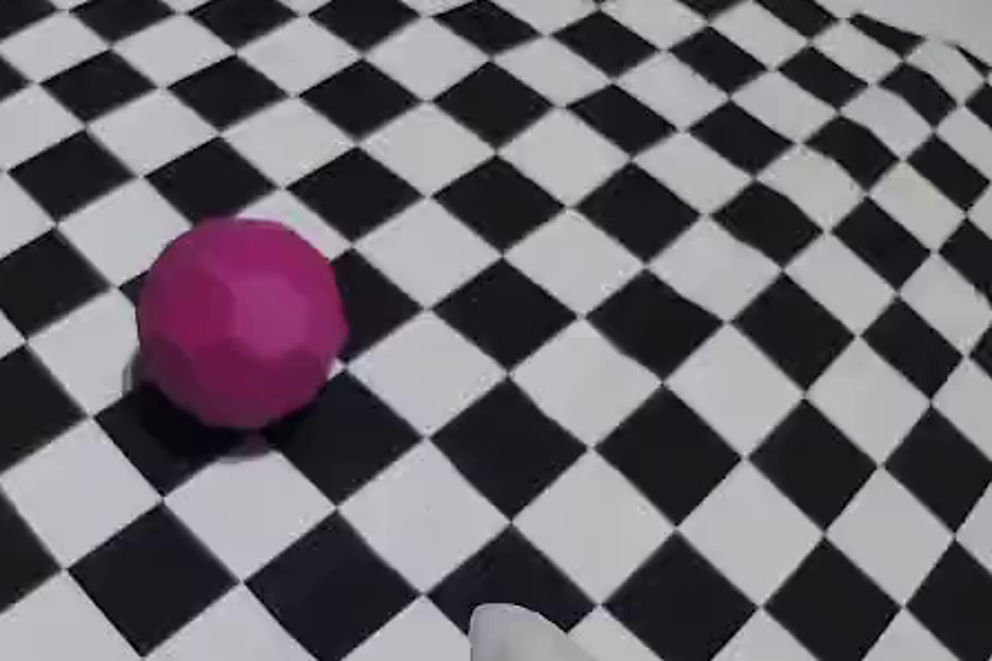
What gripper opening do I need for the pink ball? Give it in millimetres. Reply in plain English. Approximately 32 millimeters.
